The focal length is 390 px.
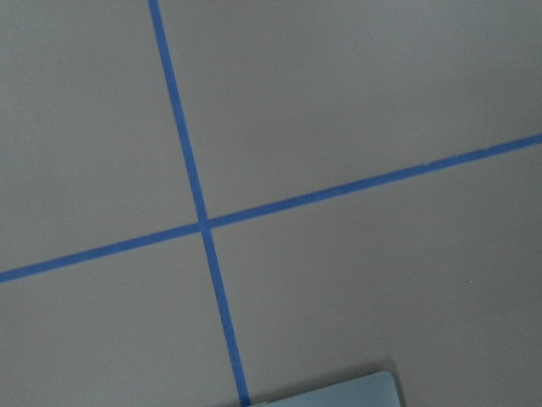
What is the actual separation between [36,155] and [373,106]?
348mm

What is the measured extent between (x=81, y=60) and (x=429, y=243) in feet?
1.323

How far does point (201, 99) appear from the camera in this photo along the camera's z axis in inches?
15.90

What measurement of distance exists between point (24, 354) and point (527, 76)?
1.934 feet

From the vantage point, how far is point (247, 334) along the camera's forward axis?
1.299 ft

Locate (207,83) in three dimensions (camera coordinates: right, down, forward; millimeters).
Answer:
(-66, -125, 405)

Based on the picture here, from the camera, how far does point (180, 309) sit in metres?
0.396

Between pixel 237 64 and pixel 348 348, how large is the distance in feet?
1.023

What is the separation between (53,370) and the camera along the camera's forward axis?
39.1 cm

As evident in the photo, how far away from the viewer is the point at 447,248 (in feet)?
1.321

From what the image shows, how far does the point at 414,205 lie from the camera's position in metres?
0.404

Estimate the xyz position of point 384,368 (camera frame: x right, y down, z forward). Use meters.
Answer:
(0.115, 0.164, 0.396)

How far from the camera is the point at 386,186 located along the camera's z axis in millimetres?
404

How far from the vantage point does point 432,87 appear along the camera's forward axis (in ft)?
1.341

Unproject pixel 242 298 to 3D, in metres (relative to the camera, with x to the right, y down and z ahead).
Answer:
(-0.029, 0.095, 0.397)

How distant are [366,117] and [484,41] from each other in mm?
151

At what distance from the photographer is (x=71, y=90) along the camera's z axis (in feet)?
1.318

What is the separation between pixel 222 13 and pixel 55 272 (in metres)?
0.315
